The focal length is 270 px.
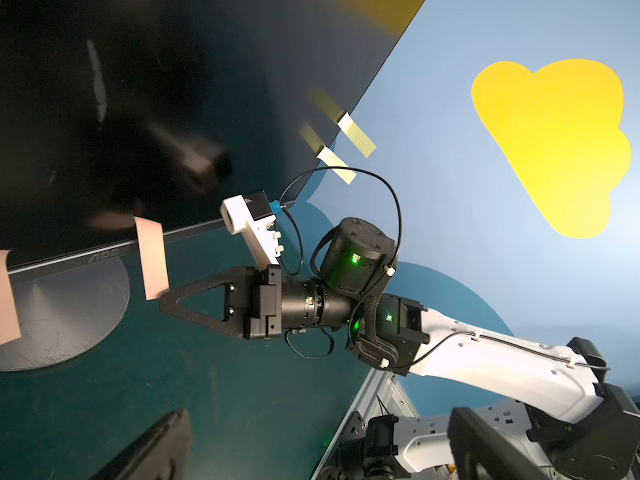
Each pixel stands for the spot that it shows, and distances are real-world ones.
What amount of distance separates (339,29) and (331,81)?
5.2 cm

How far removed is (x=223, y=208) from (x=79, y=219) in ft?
0.38

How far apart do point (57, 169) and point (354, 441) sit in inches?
22.46

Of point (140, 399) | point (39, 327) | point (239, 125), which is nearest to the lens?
point (239, 125)

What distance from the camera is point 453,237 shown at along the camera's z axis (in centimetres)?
61.9

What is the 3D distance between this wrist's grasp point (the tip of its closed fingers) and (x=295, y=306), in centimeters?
18.0

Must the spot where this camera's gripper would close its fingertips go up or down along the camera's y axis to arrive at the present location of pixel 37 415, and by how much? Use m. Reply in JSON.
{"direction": "down", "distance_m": 0.117}

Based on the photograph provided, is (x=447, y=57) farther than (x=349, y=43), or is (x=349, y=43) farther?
(x=447, y=57)

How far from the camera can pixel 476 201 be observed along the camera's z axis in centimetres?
58.1

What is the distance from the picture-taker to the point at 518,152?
53.0 centimetres

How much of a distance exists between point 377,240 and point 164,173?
0.644 ft

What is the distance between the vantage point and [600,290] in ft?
1.68

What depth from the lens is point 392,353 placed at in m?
0.27

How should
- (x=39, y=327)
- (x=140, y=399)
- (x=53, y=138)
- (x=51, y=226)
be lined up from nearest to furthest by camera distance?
1. (x=53, y=138)
2. (x=51, y=226)
3. (x=39, y=327)
4. (x=140, y=399)

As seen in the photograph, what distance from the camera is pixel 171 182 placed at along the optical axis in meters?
0.23

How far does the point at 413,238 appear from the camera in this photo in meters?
0.66

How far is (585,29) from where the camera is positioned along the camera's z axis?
0.46 metres

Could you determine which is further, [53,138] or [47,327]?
[47,327]

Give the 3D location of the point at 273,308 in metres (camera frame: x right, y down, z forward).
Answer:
(-0.044, 0.061, 0.248)

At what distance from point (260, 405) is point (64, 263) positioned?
36.1cm

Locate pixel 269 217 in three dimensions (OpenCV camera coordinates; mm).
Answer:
(-53, -21, 286)

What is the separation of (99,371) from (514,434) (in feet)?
1.76

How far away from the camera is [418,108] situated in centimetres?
59.7

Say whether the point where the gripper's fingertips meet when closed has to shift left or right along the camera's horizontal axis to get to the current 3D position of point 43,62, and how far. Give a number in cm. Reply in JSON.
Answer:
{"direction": "left", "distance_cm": 11.8}

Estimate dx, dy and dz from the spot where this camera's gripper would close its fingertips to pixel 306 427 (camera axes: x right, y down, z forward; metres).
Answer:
(-0.026, 0.275, 0.395)

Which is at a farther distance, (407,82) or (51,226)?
(407,82)

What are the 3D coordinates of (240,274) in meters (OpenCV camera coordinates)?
(-0.081, 0.034, 0.269)
